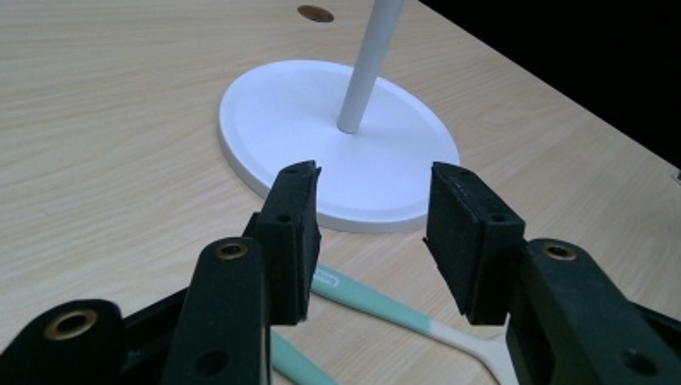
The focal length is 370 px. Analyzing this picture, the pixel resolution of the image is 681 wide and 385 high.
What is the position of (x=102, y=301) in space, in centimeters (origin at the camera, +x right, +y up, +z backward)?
(-4.0, -1.8, -6.4)

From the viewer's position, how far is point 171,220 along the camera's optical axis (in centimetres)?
22.9

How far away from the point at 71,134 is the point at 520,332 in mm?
291

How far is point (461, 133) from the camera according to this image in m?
0.388

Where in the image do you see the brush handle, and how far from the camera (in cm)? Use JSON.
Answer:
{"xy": [372, 301], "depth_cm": 22.0}

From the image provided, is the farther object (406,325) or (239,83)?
(239,83)

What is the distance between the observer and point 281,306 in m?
0.083

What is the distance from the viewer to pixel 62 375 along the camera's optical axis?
0.051m

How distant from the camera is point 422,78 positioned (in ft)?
1.475

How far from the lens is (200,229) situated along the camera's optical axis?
23.1cm

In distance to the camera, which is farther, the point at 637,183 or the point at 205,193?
the point at 637,183

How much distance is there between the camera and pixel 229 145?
26.9 centimetres

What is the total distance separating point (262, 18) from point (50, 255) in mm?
350

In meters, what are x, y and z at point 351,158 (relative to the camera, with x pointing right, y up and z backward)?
(0.009, 0.027, -0.297)

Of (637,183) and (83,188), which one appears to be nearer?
(83,188)

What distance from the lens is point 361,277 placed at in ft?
0.776

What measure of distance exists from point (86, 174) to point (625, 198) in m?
0.487
